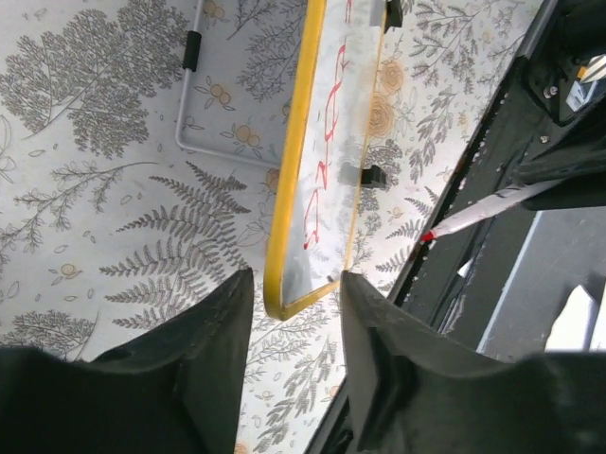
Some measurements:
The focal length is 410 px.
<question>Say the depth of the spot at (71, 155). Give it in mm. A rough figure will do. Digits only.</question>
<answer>265</answer>
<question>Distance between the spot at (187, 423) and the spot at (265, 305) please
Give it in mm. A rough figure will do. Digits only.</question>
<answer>72</answer>
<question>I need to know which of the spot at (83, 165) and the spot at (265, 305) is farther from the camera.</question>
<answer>spot at (83, 165)</answer>
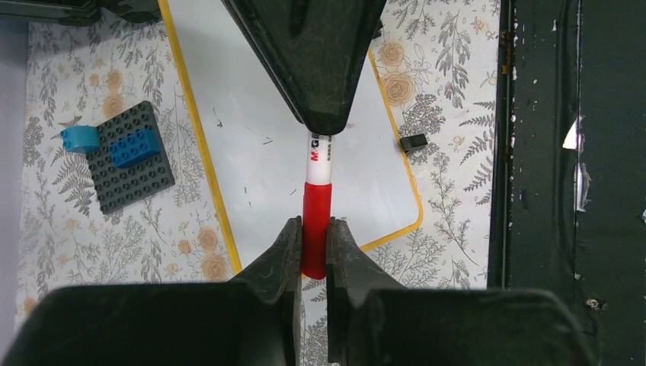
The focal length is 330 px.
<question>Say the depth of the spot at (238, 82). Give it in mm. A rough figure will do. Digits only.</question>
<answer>261</answer>
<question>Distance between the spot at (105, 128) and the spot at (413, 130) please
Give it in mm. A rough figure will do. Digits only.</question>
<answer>435</answer>
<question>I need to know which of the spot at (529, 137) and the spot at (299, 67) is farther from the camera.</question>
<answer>spot at (529, 137)</answer>
